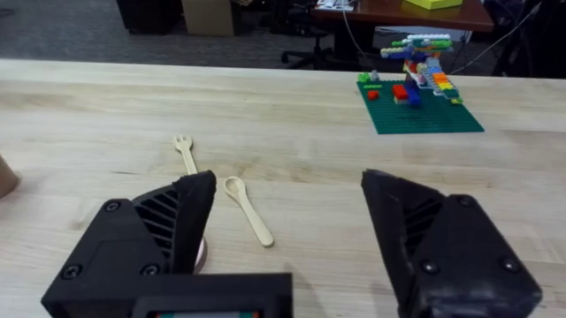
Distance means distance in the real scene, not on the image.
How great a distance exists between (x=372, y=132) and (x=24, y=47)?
3.823 m

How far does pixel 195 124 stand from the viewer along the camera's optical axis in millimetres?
497

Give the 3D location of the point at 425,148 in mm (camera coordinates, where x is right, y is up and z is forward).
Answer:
(195, 8, 455)

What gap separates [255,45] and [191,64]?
645 mm

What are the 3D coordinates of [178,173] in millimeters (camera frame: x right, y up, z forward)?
(-139, -25, 415)

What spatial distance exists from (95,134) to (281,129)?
0.903 feet

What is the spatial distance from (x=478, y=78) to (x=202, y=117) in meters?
0.522

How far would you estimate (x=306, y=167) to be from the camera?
424 mm

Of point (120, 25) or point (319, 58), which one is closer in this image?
point (319, 58)

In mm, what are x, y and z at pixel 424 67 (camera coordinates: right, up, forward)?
(235, 148, 550)

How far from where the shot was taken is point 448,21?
120.7cm

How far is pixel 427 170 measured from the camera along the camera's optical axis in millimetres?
421

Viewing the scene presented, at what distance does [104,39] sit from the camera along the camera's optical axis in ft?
10.545

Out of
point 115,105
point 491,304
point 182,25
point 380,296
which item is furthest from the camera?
point 182,25

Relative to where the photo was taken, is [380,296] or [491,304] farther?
[380,296]

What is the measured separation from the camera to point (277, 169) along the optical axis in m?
0.421

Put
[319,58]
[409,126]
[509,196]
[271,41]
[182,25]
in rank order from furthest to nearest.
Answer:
[182,25], [271,41], [319,58], [409,126], [509,196]

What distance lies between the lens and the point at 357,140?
470 mm

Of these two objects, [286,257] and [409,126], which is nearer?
[286,257]

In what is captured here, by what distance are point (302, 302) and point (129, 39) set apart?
11.687 feet

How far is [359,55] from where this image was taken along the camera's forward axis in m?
1.586

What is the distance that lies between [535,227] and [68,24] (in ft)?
14.549

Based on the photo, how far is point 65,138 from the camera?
47.1 cm
